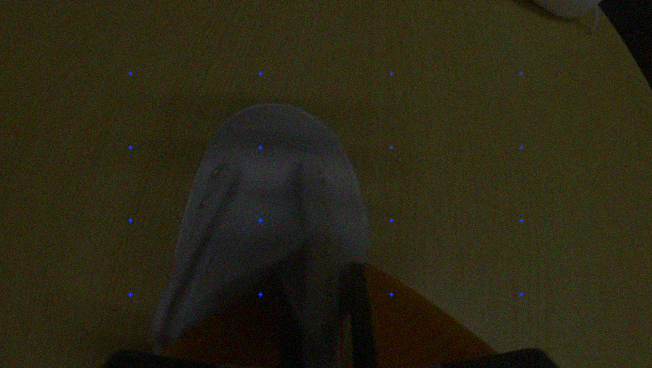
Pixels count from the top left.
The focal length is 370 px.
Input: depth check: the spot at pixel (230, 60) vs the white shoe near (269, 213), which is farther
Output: The spot at pixel (230, 60)
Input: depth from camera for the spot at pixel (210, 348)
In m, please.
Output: 0.093 meters
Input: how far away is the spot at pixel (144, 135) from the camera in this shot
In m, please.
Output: 0.222 meters
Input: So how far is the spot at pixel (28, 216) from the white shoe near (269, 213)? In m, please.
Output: 0.168 meters
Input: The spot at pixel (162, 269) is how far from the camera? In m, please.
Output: 0.187 meters
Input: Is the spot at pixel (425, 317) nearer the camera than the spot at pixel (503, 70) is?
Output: Yes
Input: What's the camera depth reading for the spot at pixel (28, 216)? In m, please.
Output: 0.188 meters
